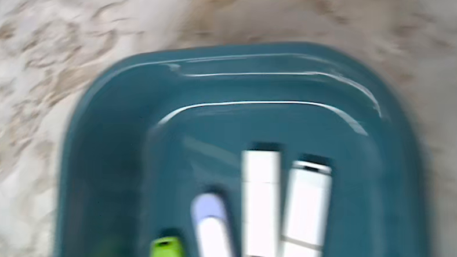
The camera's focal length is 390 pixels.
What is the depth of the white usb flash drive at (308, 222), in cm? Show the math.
True size ≈ 2.1 cm
Opposite edges: (283, 219), (325, 224)
Size in the image = sqrt((325 - 283)^2 + (224 - 219)^2) = 42 px
Depth = focal length * true size / size in the image = 390 * 2.1 / 42 = 19.5 cm
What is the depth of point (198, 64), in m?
0.179
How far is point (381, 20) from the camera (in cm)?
20.9
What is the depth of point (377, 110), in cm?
15.4
